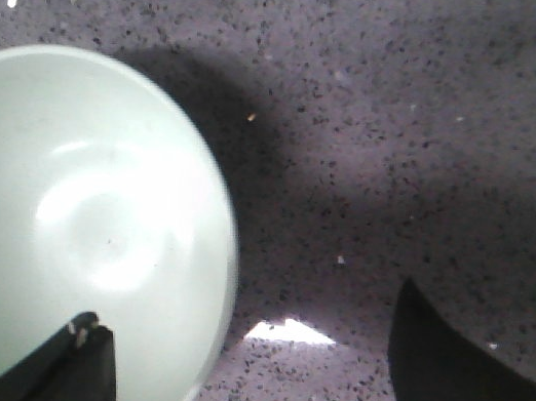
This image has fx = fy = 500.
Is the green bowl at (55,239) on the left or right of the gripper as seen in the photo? Left.
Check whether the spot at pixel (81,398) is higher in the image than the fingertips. No.
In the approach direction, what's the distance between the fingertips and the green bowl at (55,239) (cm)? 9.9 cm.
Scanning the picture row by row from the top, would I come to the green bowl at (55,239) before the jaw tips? Yes.
